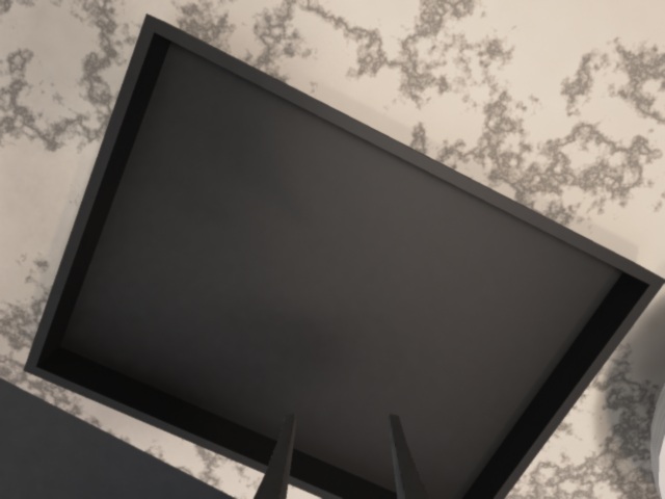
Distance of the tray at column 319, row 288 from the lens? 279 millimeters.
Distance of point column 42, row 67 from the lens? 253 millimeters.
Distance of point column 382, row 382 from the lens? 294 millimeters.
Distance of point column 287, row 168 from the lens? 260 millimeters.
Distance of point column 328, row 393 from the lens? 297 millimeters.
